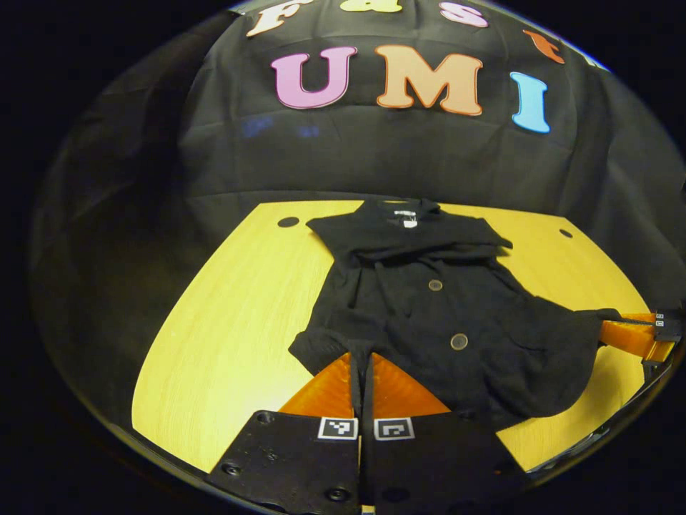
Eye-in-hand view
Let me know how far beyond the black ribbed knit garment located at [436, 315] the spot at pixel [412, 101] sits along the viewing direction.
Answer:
27.5cm.
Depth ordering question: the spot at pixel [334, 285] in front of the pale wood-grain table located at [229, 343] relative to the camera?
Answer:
No.
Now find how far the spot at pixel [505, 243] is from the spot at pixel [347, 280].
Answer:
29.8cm.
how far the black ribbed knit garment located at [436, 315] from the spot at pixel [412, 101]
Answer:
70.3cm.
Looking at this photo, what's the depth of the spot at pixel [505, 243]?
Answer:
33.6cm.
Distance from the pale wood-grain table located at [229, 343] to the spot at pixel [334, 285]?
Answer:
17.2cm.
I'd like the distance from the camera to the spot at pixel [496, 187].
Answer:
61.3cm.
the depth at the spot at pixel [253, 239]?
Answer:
45.7cm.
